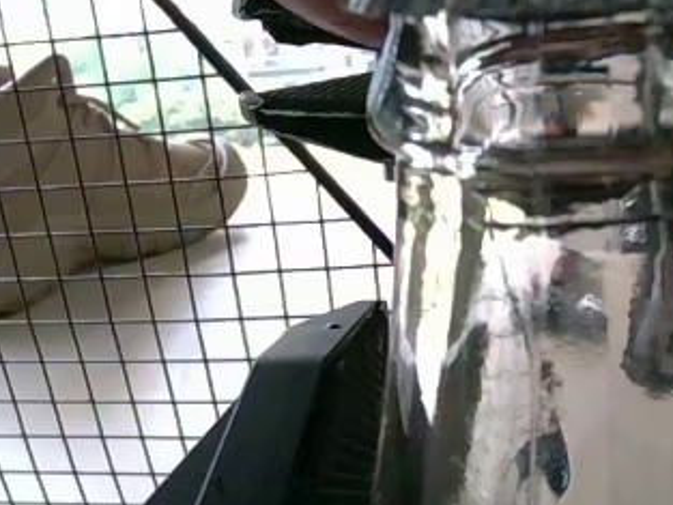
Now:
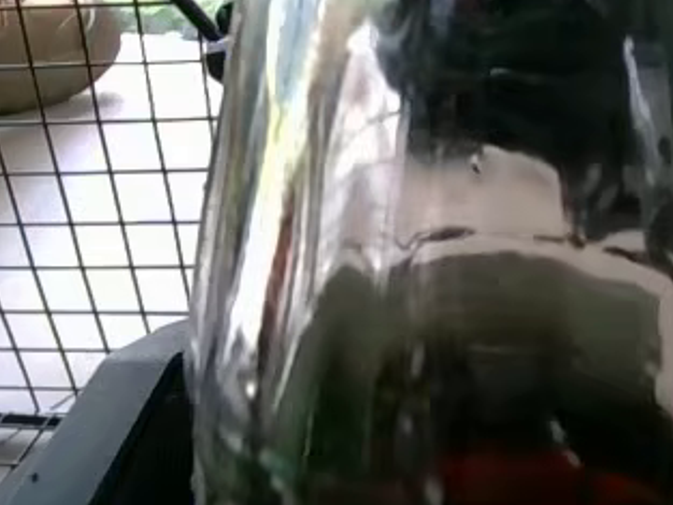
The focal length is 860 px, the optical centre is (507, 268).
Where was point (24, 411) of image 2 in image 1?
out of view
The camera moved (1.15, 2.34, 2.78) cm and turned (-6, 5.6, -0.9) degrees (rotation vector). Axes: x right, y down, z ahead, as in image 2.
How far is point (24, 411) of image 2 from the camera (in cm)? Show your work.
In image 1: out of view, so can't triangulate
Depth ≈ 23.6 cm
